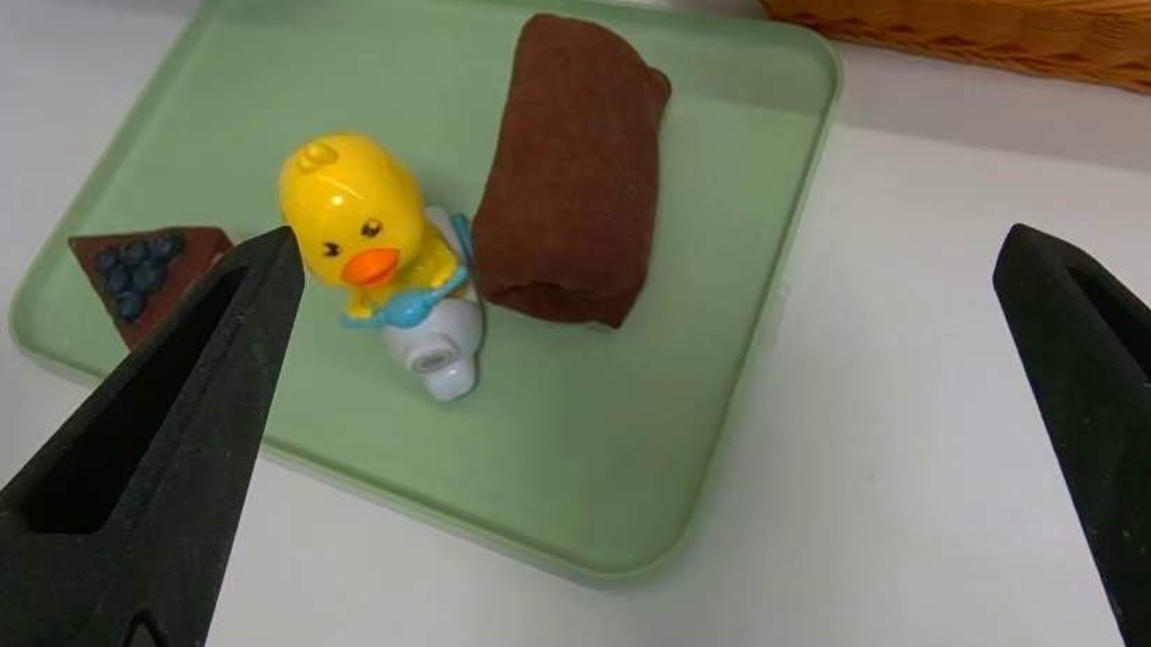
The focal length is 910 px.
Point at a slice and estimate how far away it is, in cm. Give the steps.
Pixel: (145, 265)
Opposite edges: (99, 294), (214, 227)
Apparent size = √((214 − 99)² + (294 − 227)²) = 133 px
True size ≈ 6.1 cm
Distance = focal length × true size / apparent size = 910 × 6.1 / 133 = 41.7 cm
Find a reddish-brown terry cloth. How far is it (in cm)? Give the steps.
Pixel: (563, 223)
Opposite edges: (543, 319), (612, 32)
Apparent size = √((612 − 543)² + (319 − 32)²) = 295 px
True size ≈ 12.5 cm
Distance = focal length × true size / apparent size = 910 × 12.5 / 295 = 38.6 cm
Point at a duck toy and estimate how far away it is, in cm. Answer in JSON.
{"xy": [382, 244], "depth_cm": 32.9}
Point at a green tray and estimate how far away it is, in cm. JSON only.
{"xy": [556, 466], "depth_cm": 37.5}
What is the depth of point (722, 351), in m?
0.380
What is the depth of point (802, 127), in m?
0.417
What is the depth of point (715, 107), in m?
0.433
